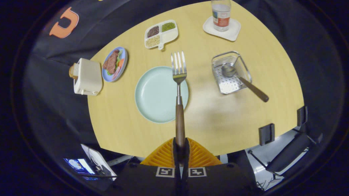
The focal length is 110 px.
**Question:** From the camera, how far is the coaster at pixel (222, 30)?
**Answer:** 0.286 m

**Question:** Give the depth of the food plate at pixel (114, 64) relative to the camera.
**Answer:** 0.458 m

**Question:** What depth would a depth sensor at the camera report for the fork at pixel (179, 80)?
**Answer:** 0.157 m

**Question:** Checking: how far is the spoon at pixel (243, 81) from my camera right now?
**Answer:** 0.196 m

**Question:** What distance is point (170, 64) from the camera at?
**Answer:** 0.371 m

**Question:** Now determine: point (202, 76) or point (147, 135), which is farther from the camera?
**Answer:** Point (147, 135)

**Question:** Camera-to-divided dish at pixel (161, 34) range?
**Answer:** 0.379 m

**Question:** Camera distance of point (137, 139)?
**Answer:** 0.410 m

